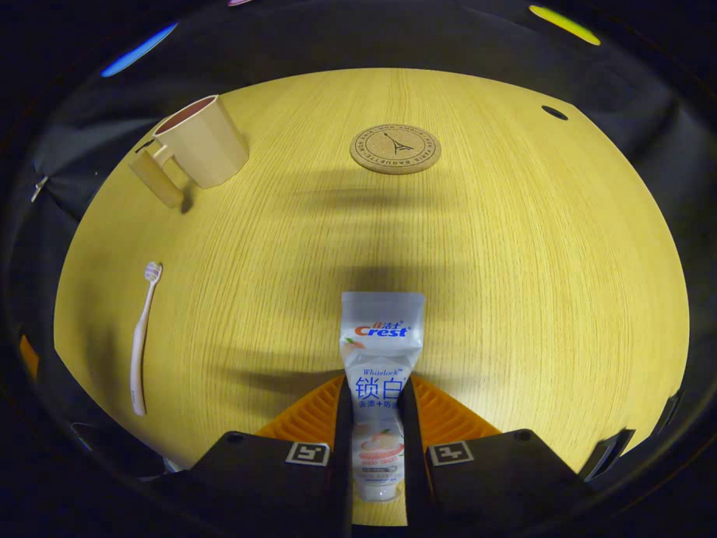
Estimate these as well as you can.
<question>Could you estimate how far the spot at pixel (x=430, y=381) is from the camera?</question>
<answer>Its depth is about 5.5 inches.</answer>
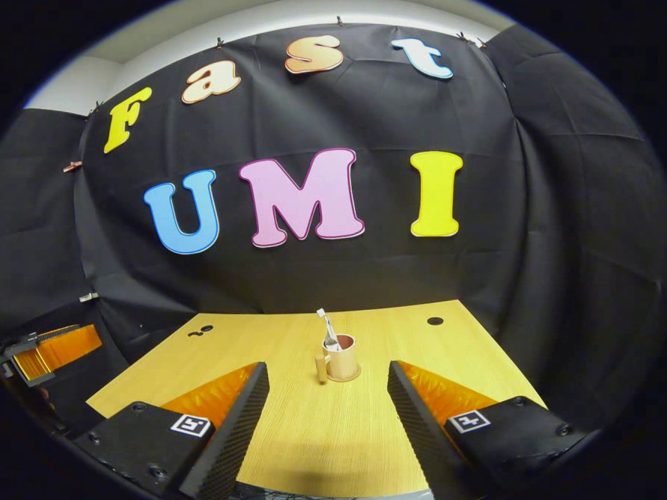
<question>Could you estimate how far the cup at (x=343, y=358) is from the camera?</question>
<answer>Its depth is about 19.6 inches.</answer>
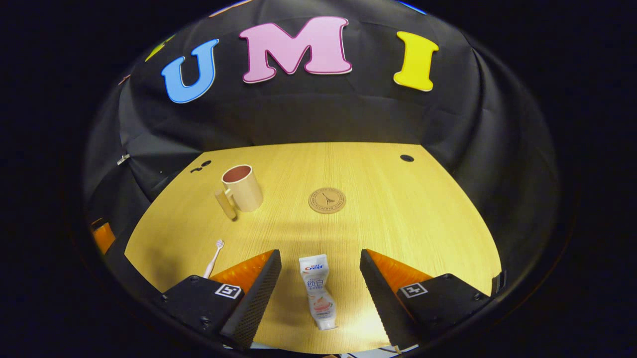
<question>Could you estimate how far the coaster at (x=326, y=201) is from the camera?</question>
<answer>Its depth is about 15.4 inches.</answer>
